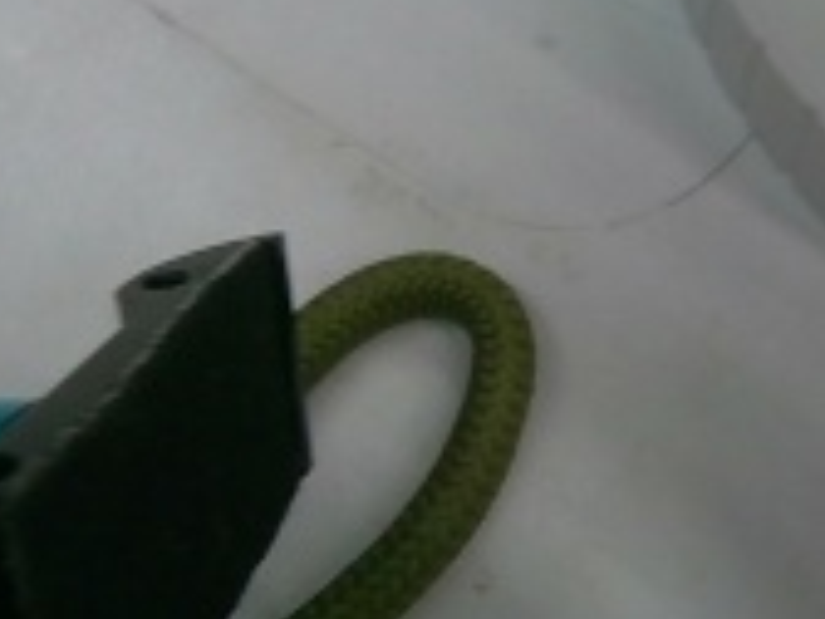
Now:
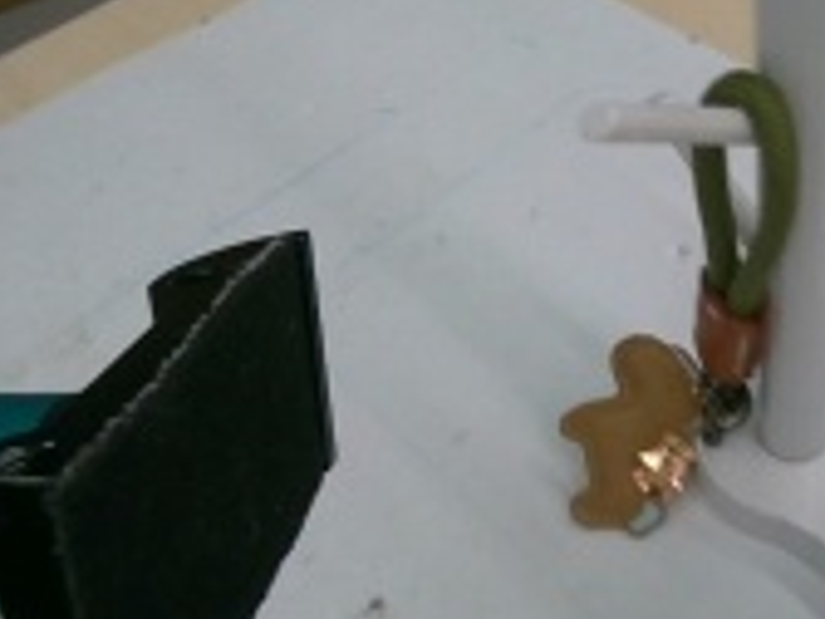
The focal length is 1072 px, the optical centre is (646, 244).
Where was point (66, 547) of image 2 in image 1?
on the gripper
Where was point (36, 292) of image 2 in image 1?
out of view
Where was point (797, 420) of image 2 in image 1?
out of view
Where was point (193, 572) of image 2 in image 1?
on the gripper
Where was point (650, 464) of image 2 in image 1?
out of view
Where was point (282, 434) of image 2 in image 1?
on the gripper
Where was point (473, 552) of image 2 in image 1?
out of view
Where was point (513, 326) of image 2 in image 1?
out of view
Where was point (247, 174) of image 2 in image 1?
out of view
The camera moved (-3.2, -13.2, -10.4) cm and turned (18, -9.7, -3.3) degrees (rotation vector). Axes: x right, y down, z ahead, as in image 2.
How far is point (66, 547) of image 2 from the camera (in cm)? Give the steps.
Same point in image 1: it moves with the camera, so can't triangulate
Estimated depth ≈ 6.0 cm
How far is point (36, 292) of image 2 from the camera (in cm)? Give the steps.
Same point in image 1: out of view, so can't triangulate
Estimated depth ≈ 39.5 cm
